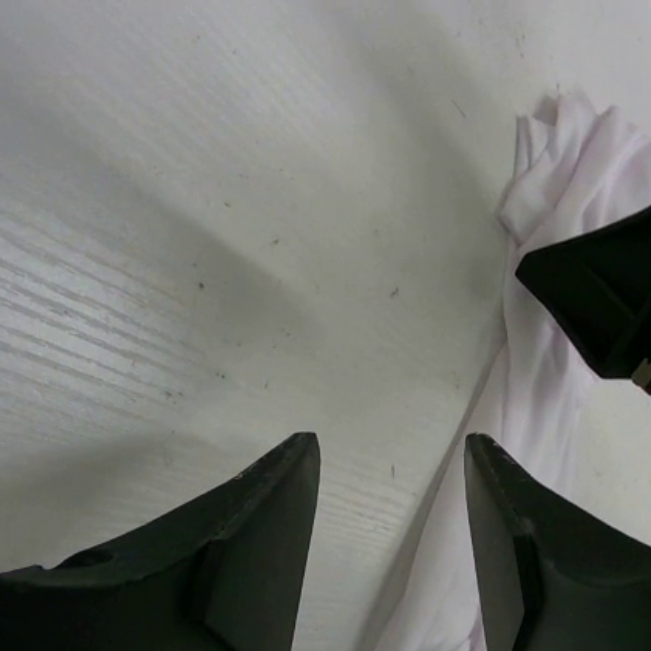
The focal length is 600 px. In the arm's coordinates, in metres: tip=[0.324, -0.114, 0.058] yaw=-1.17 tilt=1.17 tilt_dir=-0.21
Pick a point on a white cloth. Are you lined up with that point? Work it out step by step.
White cloth: pixel (589, 170)
Spot straight below the gripper: (264, 434)
Error right in the picture ≈ 0.183 m
Error up in the picture ≈ 0.117 m
Picture right, in the arm's axes = (cos(yaw), sin(yaw)) = (cos(-1.17), sin(-1.17)) = (0.390, -0.921)
Picture up, in the arm's axes = (-sin(yaw), cos(yaw)) = (0.921, 0.390)
Move = error right × picture right + error up × picture up = 0.183 × (0.390, -0.921) + 0.117 × (0.921, 0.390) = (0.179, -0.123) m
Target = tip + move = (0.324, -0.114) + (0.179, -0.123) = (0.503, -0.237) m
Length of the move = √(0.179² + (-0.123)²) = 0.217 m
Lined up (within 0.02 m)? 0.217 ≥ 0.02, so no
